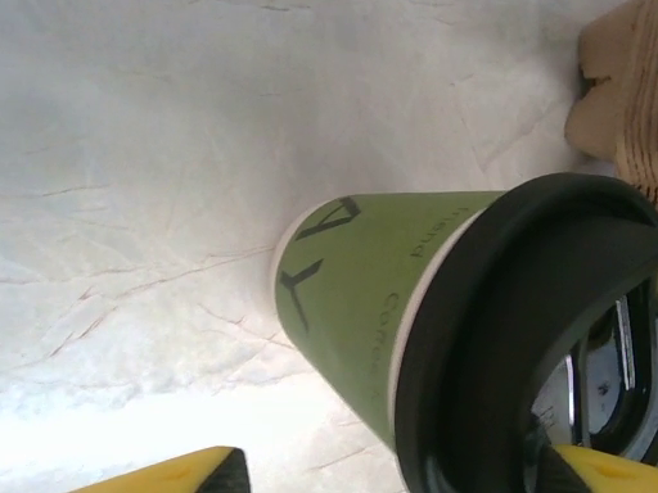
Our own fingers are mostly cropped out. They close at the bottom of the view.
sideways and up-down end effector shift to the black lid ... Right by 3.3 centimeters, then up by 3.7 centimeters
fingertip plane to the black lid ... 2.0 centimeters
